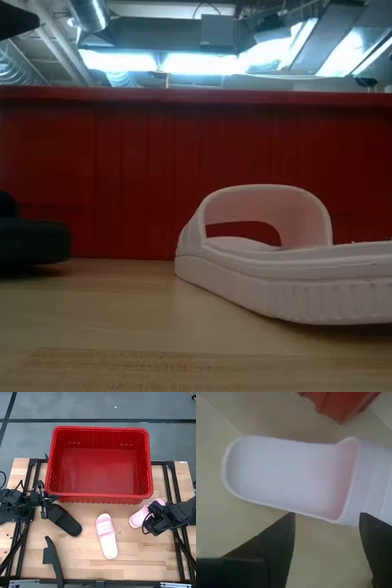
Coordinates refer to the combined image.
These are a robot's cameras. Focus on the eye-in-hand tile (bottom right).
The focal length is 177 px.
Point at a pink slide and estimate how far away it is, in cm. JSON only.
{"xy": [325, 481], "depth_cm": 22.4}
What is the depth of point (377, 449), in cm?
18.0
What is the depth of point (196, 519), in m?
0.22
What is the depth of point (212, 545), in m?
0.22
